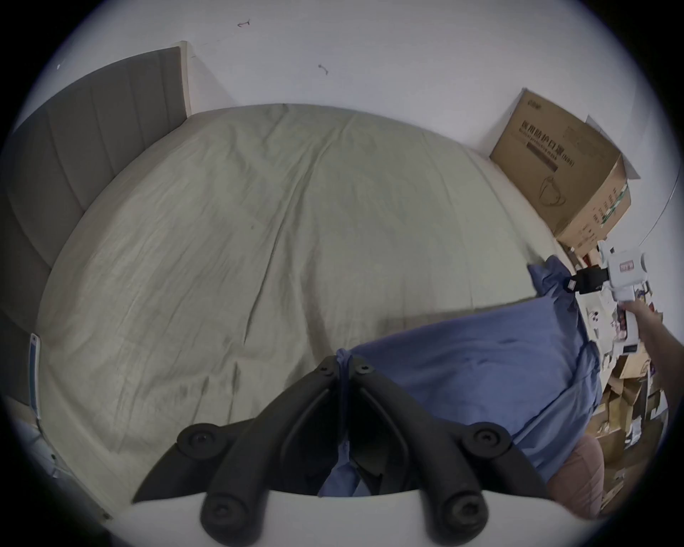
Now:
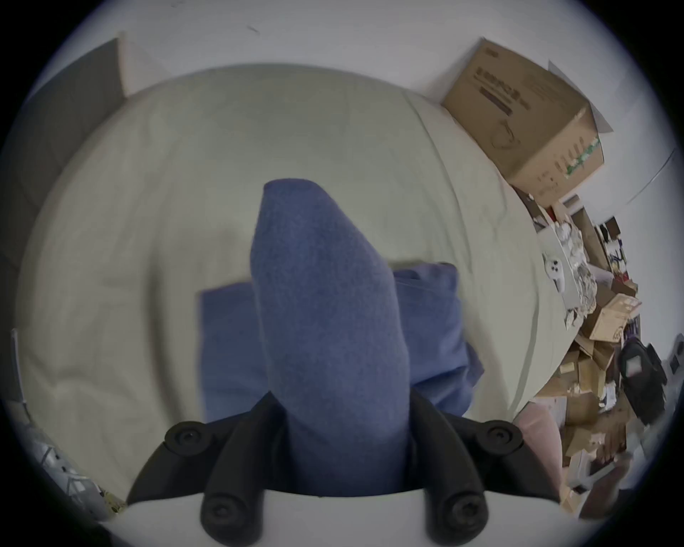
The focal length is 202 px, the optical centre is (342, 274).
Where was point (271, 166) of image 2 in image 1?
[417, 245]
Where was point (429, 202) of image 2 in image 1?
[520, 279]
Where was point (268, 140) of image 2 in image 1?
[400, 213]
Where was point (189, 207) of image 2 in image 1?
[355, 281]
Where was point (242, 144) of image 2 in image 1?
[379, 214]
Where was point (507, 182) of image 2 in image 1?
[555, 238]
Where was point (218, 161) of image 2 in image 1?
[365, 230]
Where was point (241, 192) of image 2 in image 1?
[403, 272]
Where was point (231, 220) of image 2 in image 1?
[404, 301]
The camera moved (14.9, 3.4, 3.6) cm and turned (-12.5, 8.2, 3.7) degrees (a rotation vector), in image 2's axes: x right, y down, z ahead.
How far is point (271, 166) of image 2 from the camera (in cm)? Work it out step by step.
Same point in image 1: (417, 245)
Lens distortion: too large to triangulate
Estimated depth ≈ 22.2 cm
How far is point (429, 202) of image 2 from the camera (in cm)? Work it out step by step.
Same point in image 1: (520, 279)
Lens distortion: too large to triangulate
Estimated depth ≈ 27.9 cm
